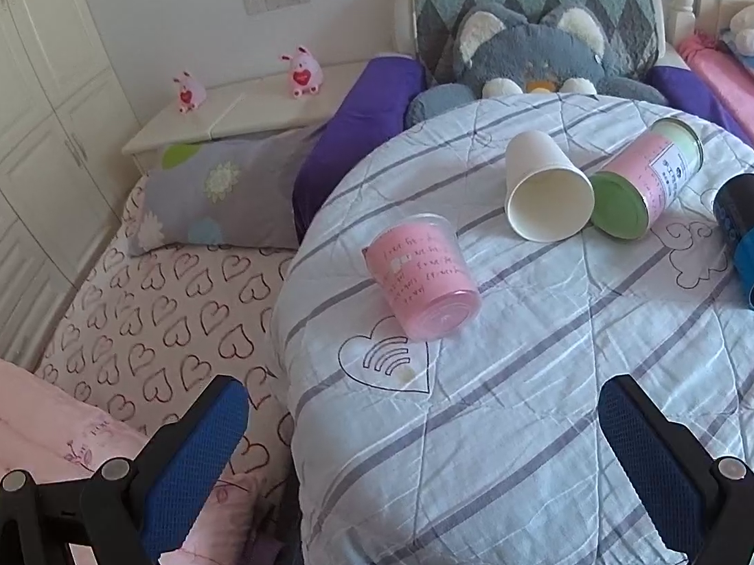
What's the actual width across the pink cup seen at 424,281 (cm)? Approx. 6.0 centimetres.
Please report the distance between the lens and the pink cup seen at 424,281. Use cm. Approx. 26.7 centimetres.
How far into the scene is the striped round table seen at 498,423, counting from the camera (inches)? Approx. 9.7 inches.
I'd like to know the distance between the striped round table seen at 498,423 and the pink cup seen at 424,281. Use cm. Approx. 10.1 centimetres.
